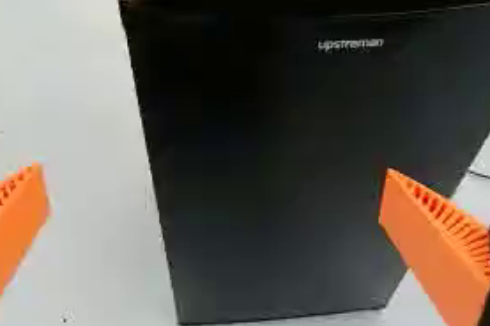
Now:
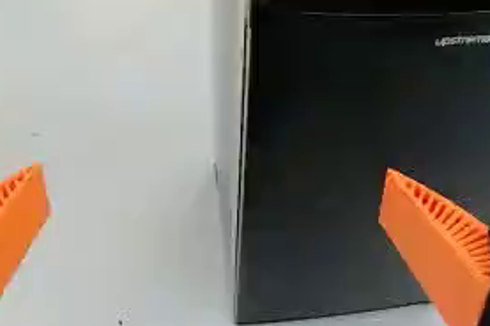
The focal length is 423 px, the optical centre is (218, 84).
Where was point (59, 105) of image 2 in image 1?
[30, 103]
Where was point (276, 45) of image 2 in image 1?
[157, 46]
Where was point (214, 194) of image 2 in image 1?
hidden
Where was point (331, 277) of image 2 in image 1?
[267, 280]
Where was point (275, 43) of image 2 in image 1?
[155, 44]
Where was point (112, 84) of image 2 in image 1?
[85, 82]
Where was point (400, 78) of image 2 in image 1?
[293, 82]
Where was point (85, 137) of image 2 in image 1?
[52, 135]
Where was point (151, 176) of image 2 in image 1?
[112, 175]
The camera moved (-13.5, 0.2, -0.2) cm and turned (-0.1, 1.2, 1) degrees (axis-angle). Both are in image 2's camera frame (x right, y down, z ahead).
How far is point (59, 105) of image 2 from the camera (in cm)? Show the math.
Same point in image 1: (30, 103)
Lens distortion: small
Without the rotation = (30, 103) rotated by (0.1, -1.2, -1) degrees = (20, 106)
Parallax in x = 20 - 59 = -39 px
Pixels from centre = 20 - 218 = -198 px
Depth = (focal length * move right - pixels from centre * move ahead) / parallax = (423 * (-13.5) - (-198) * (-0.2)) / (-39) = (-5710.5 - 39.6) / (-39) = -5750.1 / (-39) = 147.4 cm
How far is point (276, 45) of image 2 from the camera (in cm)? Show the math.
Same point in image 1: (157, 46)
Lens distortion: small
Without the rotation = (157, 46) rotated by (0.1, -1.2, -1) degrees = (147, 46)
Parallax in x = 147 - 276 = -129 px
Pixels from centre = 147 - 218 = -71 px
Depth = (focal length * move right - pixels from centre * move ahead) / parallax = (423 * (-13.5) - (-71) * (-0.2)) / (-129) = (-5710.5 - 14.2) / (-129) = -5724.7 / (-129) = 44.4 cm
